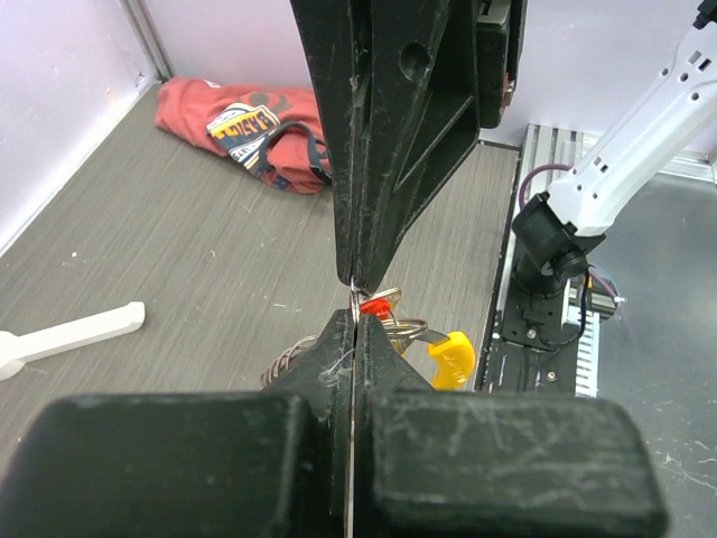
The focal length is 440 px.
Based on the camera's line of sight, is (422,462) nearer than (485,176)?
Yes

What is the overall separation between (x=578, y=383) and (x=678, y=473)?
0.413ft

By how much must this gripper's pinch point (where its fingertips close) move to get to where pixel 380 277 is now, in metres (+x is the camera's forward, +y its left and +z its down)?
(0.011, -0.010, -0.015)

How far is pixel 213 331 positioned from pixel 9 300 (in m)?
0.302

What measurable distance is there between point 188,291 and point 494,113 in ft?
1.732

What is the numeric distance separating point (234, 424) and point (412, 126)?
0.380ft

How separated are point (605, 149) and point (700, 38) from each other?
0.104m

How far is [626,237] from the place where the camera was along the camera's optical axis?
0.623 metres

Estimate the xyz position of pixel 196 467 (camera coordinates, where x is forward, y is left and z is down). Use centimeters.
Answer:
(3.2, 1.2, 1.4)

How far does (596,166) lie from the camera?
0.421 meters

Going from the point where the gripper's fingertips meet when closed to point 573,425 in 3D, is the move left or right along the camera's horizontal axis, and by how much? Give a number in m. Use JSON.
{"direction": "right", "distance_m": 0.019}

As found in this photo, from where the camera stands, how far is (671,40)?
0.584m

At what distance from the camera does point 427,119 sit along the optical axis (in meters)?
0.155

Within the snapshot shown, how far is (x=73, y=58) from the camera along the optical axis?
70.8cm

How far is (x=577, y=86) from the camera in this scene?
67.0 centimetres

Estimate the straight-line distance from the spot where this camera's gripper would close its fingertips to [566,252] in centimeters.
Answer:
39.0

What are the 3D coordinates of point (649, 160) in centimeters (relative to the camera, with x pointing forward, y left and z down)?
(39.0, -26.1, -9.9)

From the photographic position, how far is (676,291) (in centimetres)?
57.4

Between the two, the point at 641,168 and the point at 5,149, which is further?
the point at 5,149

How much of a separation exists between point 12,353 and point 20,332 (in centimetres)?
5.1

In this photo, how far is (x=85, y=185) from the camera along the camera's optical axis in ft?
2.347

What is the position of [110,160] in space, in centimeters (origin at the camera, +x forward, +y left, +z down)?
(74.3, 42.5, -18.8)

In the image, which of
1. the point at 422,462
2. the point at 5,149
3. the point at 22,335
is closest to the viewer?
the point at 422,462

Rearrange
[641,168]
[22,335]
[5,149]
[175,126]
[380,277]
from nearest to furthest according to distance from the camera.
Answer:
[380,277] < [641,168] < [22,335] < [5,149] < [175,126]

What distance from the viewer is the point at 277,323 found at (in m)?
0.573

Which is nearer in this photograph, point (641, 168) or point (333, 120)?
point (333, 120)

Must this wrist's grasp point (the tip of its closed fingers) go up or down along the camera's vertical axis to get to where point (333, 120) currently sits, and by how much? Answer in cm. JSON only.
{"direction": "up", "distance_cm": 6.3}
